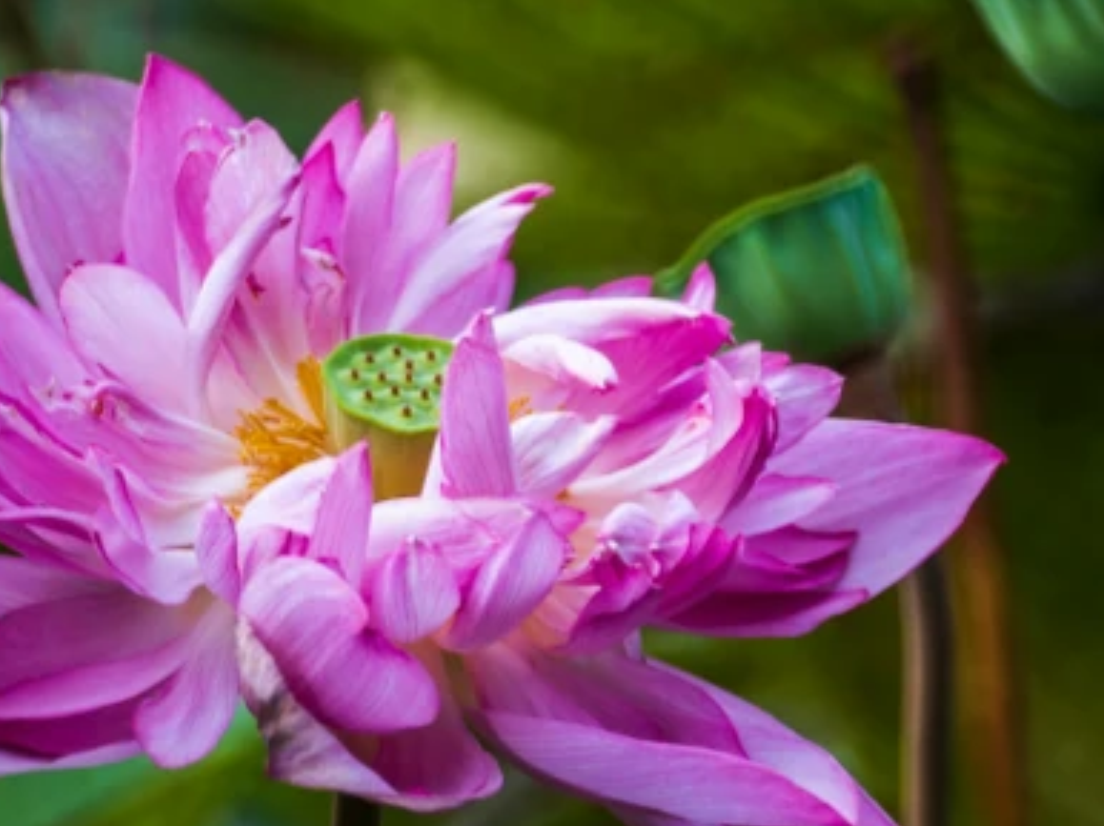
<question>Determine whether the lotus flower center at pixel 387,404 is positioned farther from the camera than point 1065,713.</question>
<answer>Nope.</answer>
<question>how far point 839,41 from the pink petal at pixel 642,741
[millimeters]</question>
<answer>348</answer>
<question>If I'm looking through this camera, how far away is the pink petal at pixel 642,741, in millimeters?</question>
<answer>522</answer>
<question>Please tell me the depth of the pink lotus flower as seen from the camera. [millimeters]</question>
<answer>530</answer>
